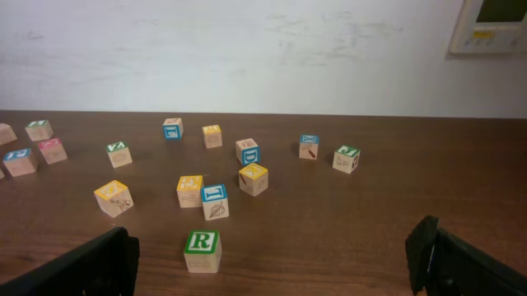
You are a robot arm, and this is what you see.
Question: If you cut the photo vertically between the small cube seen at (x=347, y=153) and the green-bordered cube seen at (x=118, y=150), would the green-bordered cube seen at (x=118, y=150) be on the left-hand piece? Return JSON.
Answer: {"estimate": "yes"}

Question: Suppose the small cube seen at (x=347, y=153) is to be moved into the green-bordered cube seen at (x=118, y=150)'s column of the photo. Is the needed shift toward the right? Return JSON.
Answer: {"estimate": "no"}

